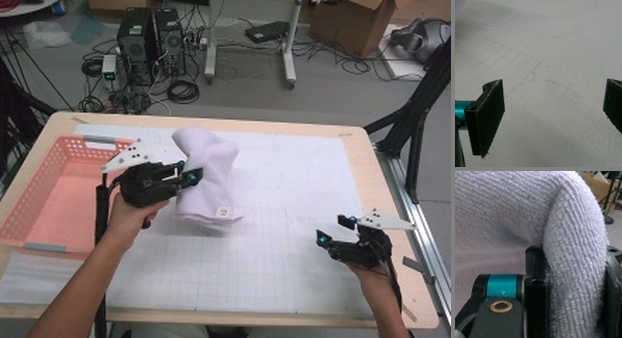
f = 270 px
Say the depth of point (x=469, y=253). (Unit: m) Tell me briefly.
The estimated depth of point (x=469, y=253) from the camera is 0.10m.
Depth of point (x=610, y=231) from the viewer, in m? Tell me briefly.
From the lens, point (x=610, y=231) is about 2.63m away.
I want to know how far point (x=512, y=315) is from the camera. (Unit: m) Tell me briefly.
Point (x=512, y=315) sits 0.07m from the camera.
Camera distance of point (x=620, y=325), in m? Tell me briefly.
Measured from the camera, point (x=620, y=325) is 0.08m away.
Say the depth of point (x=548, y=192). (Unit: m) Tell me briefly.
Seen from the camera, point (x=548, y=192) lies at a depth of 0.09m.
Report the depth value at point (x=583, y=282). (Unit: m) Tell me briefly.
From where the picture was taken, point (x=583, y=282) is about 0.08m away.
